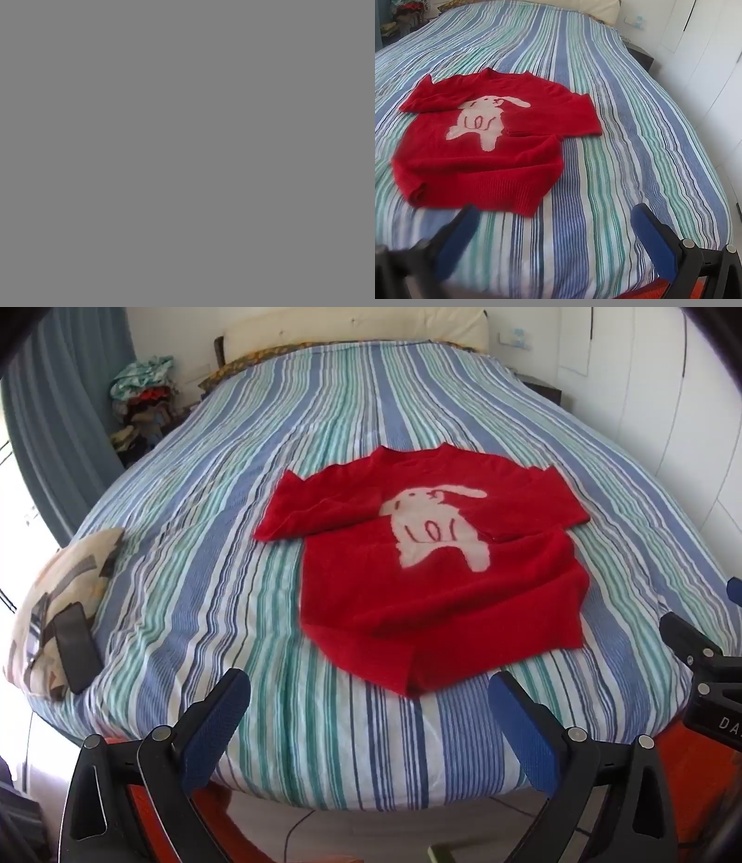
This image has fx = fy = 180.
**Calculate the distance from pixel (578,14) to the sweater @ (482,156). I need it in m.**
1.599 m

**Tell me how far into the scene pixel (573,226) sits, measured from the camera. I need it in m.**
0.264 m

**Depth estimate for the sweater @ (482,156), please. I need it in m.**
0.301 m

**how far is it pixel (497,20) to pixel (690,187)
I need it in m.**
1.555 m

**closer to camera: pixel (578,14) or pixel (497,20)?**
pixel (497,20)

**quick check: pixel (634,269) or pixel (524,17) closer to cam?**
pixel (634,269)

**Between pixel (579,254) and pixel (690,187), which is at greater depth?**
pixel (690,187)

